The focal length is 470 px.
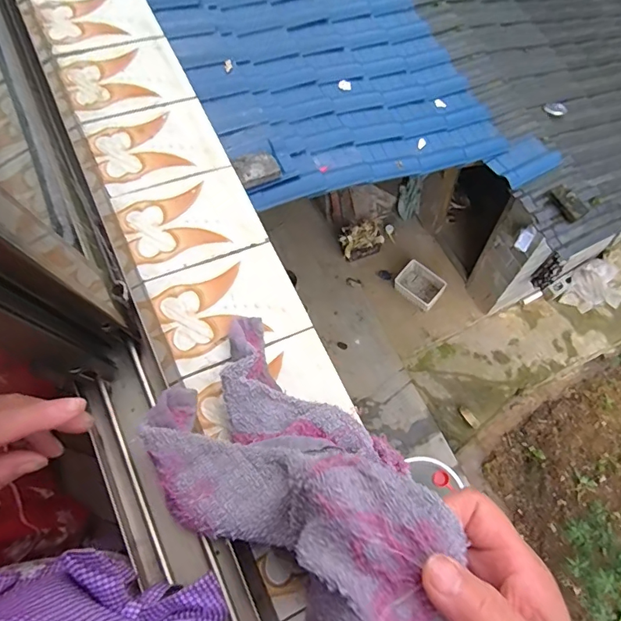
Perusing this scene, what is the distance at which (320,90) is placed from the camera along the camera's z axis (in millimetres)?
2702

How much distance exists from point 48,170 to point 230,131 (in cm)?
217.2

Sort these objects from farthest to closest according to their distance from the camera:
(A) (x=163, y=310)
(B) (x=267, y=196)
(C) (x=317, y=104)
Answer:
(C) (x=317, y=104)
(B) (x=267, y=196)
(A) (x=163, y=310)

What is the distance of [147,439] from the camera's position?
29.8cm

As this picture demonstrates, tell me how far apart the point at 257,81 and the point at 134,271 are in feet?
8.208

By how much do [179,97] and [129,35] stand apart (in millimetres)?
109

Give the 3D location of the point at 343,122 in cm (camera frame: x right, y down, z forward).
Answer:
(19.0, -101.6, 262.4)

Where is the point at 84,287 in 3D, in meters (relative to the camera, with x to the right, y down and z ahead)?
(-0.142, -0.013, 0.309)

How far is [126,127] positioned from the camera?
0.509m

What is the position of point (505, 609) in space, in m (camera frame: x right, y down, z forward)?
(0.077, 0.118, 0.170)

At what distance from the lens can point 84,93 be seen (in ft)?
1.711

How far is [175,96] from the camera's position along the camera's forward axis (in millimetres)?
527

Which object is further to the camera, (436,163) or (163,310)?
(436,163)

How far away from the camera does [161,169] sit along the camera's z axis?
1.606ft

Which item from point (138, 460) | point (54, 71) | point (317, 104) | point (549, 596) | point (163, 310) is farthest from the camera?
point (317, 104)

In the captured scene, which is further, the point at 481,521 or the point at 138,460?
the point at 138,460

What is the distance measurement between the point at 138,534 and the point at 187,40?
9.042 feet

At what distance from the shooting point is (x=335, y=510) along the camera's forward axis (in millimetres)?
213

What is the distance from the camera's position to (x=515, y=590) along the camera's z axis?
18.4cm

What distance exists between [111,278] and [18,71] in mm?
198

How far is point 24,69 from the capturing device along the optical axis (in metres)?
0.433

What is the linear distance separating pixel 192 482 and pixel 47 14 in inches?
21.95
